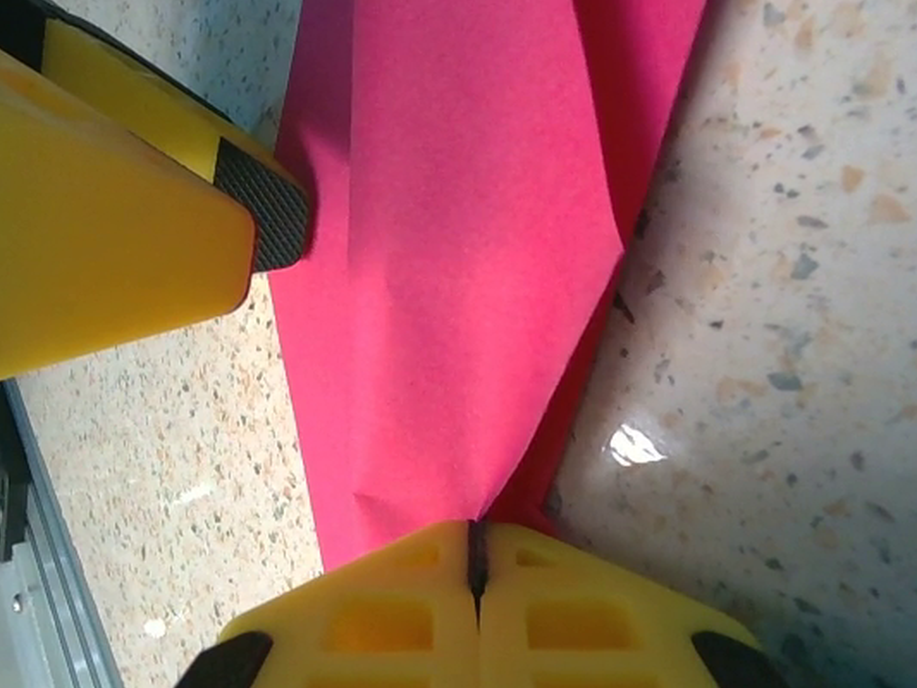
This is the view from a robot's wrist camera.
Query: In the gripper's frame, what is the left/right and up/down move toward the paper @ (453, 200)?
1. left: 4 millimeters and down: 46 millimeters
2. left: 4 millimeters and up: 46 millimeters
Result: 2.
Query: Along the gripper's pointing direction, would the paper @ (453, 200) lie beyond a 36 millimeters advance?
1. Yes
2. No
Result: 2.
